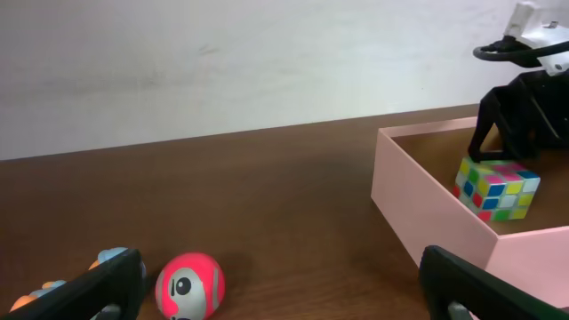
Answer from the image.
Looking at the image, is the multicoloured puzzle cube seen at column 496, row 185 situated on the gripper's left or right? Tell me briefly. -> I'd say right.
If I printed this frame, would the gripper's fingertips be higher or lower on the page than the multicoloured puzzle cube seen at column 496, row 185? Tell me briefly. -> In the frame, the gripper's fingertips appear lower than the multicoloured puzzle cube seen at column 496, row 185.
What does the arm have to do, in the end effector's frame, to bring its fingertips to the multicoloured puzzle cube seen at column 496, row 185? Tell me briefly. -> It's 22.4 cm right, 8.5 cm down and 19.1 cm forward.
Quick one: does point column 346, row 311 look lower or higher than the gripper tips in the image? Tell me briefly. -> Point column 346, row 311 is lower in the image.
